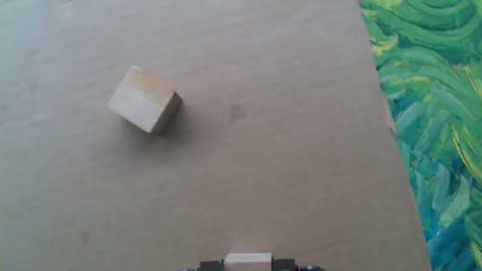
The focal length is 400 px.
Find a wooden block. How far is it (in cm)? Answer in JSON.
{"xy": [146, 102], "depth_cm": 24.2}
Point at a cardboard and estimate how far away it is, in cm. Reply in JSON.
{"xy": [114, 204], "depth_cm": 27.2}
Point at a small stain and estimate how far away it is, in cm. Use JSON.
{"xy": [237, 109], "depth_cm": 27.6}
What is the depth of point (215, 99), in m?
0.275
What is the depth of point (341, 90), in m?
0.281
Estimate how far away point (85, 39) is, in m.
0.271
